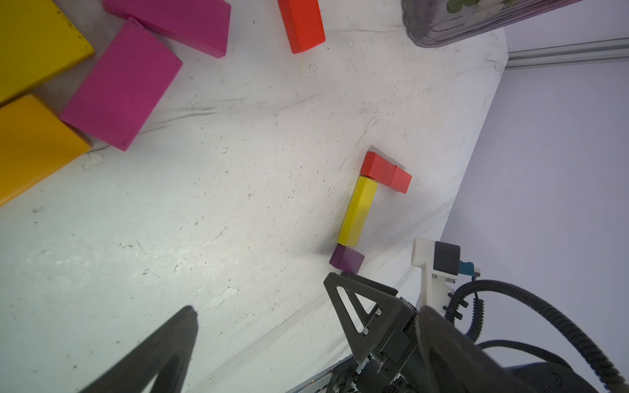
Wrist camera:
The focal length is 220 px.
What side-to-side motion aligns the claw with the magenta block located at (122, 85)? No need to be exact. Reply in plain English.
Measured sideways from the fingers, the position of the magenta block located at (122, 85) is 10 cm to the left.
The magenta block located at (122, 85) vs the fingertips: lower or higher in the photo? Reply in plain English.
The magenta block located at (122, 85) is higher in the photo.
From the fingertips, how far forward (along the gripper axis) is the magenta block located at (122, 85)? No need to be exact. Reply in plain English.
The forward distance from the fingertips along the gripper's pointing direction to the magenta block located at (122, 85) is 7 cm.
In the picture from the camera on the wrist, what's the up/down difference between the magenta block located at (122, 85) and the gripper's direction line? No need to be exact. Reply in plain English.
According to the wrist camera, the magenta block located at (122, 85) sits relative to the claw's center line at 8 cm up.
